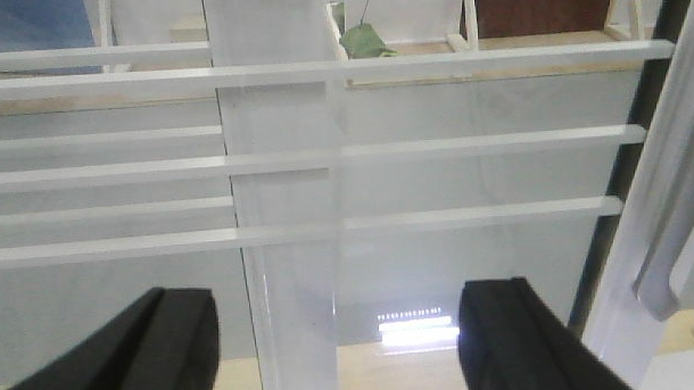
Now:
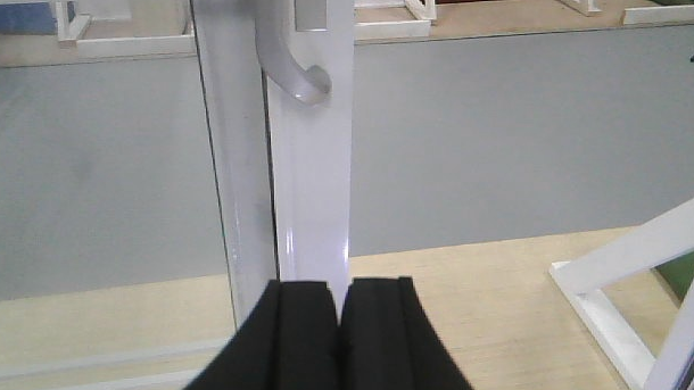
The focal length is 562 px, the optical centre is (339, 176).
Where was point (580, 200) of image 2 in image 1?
hidden
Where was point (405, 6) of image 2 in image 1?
[446, 42]
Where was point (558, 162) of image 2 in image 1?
hidden
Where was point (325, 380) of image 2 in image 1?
on the gripper
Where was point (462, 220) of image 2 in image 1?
hidden
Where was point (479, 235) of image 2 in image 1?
hidden
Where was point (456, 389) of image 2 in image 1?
on the gripper
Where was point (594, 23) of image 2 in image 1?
hidden
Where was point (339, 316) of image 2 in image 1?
on the gripper
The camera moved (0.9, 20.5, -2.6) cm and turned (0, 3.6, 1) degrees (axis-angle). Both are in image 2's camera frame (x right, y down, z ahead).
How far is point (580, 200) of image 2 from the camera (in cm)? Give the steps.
Match in image 1: hidden, so can't triangulate
Depth ≈ 168.9 cm
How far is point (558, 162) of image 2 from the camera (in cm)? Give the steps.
Match in image 1: hidden, so can't triangulate
Depth ≈ 187.8 cm
